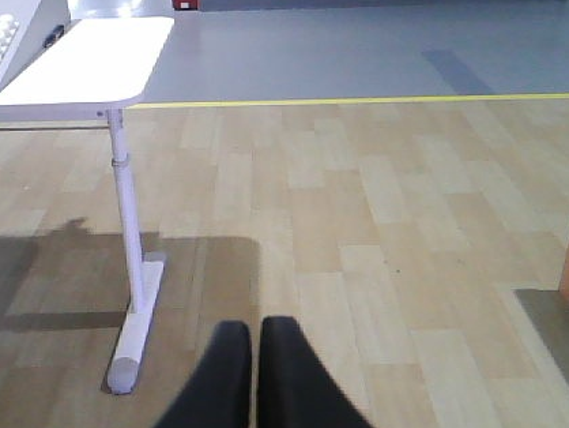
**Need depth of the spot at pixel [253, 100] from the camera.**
301 centimetres

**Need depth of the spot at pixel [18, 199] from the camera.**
215 centimetres

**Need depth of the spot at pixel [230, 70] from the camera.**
339 centimetres

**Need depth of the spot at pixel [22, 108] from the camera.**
104 centimetres

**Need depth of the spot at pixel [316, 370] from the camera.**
10 centimetres

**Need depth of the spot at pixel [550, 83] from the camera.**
317 centimetres

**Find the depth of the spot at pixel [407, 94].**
305 centimetres

